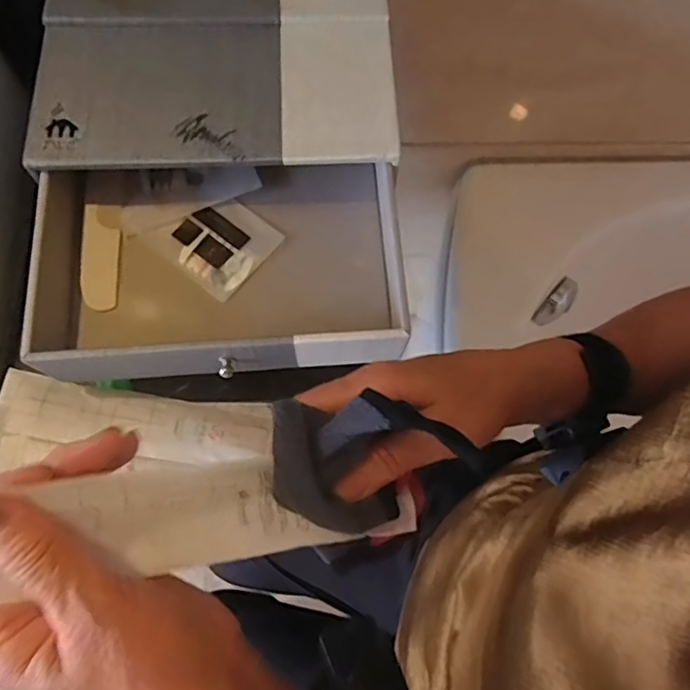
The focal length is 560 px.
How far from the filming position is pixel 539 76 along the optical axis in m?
0.638

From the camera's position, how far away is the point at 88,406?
16.14 inches

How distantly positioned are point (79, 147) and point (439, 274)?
485 mm

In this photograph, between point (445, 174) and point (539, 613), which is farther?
point (445, 174)

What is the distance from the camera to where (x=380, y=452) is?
0.902 feet

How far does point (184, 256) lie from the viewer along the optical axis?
0.410m

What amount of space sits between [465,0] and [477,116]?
177mm

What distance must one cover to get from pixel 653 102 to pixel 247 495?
706mm

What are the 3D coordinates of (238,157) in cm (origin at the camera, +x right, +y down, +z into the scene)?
(-7.1, -12.5, 37.2)

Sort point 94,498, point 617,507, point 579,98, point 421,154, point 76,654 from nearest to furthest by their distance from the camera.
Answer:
point 76,654 → point 94,498 → point 617,507 → point 579,98 → point 421,154

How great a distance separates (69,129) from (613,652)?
426 mm

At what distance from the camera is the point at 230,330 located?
0.396m

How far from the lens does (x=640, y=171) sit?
2.579 feet

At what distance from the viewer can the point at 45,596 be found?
7.96 inches

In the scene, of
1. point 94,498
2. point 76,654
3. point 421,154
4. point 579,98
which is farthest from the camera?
point 421,154

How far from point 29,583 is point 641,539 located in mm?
242

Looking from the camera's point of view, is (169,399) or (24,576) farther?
(169,399)

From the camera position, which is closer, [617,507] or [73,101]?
[617,507]

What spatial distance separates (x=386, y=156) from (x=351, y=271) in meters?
0.085

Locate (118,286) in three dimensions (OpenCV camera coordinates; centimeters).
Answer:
(-16.2, -4.2, 40.2)

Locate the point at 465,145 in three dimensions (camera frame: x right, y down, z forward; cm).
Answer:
(16.3, -26.9, 74.6)

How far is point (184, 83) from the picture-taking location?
1.269 feet

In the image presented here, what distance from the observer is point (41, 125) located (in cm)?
37.3
